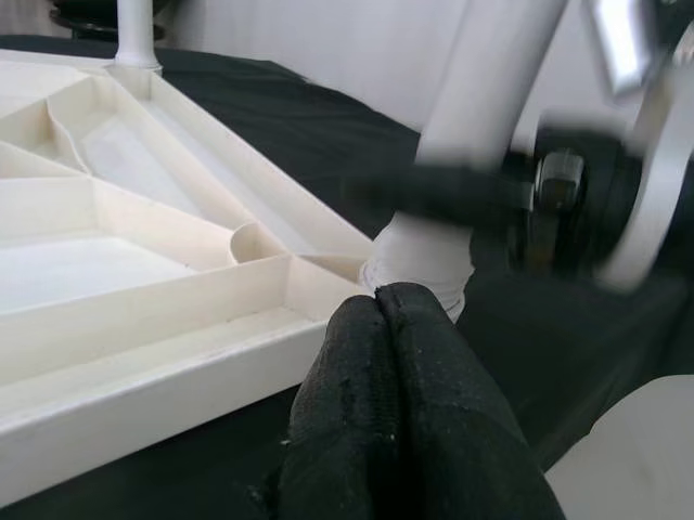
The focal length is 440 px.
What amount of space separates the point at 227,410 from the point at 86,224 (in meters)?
0.157

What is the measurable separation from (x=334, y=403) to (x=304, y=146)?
0.456m

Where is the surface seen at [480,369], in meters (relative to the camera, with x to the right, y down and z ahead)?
(0.022, 0.017, 0.069)

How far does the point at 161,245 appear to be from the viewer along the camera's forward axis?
10.09 inches

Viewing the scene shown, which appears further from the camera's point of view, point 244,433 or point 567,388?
point 567,388

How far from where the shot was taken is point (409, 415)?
6.2cm

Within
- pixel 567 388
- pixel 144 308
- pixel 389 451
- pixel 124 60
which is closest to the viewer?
pixel 389 451

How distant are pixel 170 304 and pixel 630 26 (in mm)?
204

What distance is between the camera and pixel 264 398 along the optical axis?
0.617ft

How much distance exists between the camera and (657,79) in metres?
0.138

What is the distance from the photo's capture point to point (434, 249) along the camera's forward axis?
19.8 cm

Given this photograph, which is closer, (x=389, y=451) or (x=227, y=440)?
(x=389, y=451)

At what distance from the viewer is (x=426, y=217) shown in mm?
167

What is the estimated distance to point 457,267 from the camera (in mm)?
206

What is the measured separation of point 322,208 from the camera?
0.276 metres

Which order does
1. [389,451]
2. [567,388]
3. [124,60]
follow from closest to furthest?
[389,451], [567,388], [124,60]

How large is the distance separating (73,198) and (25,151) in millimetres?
54

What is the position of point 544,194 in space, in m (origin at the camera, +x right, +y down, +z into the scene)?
(0.067, -0.023, 0.144)

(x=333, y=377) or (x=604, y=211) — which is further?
(x=604, y=211)

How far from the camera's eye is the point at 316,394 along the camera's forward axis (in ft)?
0.217

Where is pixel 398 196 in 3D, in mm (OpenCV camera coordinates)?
(21, -25, 166)

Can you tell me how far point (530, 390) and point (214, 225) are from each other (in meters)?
0.195

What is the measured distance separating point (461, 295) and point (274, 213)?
14.3cm
